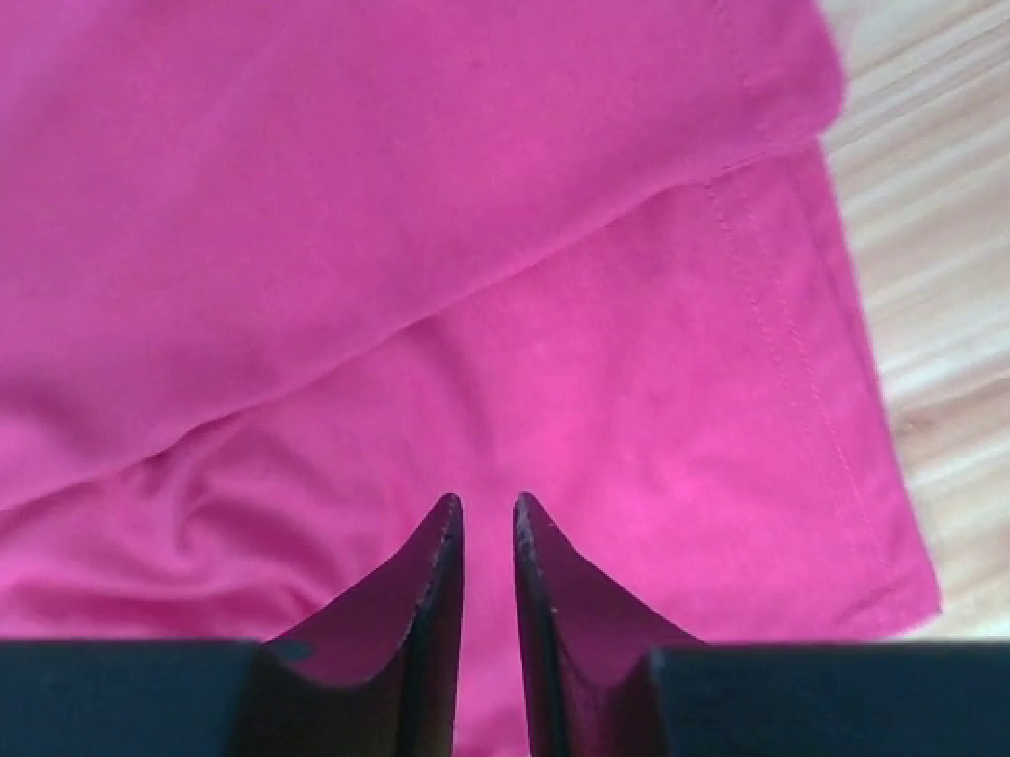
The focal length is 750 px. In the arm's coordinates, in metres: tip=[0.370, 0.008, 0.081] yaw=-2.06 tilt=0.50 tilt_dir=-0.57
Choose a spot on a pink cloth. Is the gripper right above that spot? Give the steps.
Pink cloth: at (278, 251)
Where the gripper would land: (482, 411)
Offset right in the picture: about -0.051 m
Offset up in the picture: about 0.044 m
Picture right, in the arm's axes = (cos(yaw), sin(yaw)) = (cos(-2.06), sin(-2.06)) = (-0.470, -0.883)
Picture up, in the arm's axes = (-sin(yaw), cos(yaw)) = (0.883, -0.470)
Move = offset right * picture right + offset up * picture up = -0.051 * (-0.470, -0.883) + 0.044 * (0.883, -0.470) = (0.063, 0.024) m
Goal = tip + move = (0.370, 0.008) + (0.063, 0.024) = (0.433, 0.032) m
Distance to move = sqrt(0.063^2 + 0.024^2) = 0.067 m
Lined up (within 0.02 m)? 0.067 >= 0.02, so no
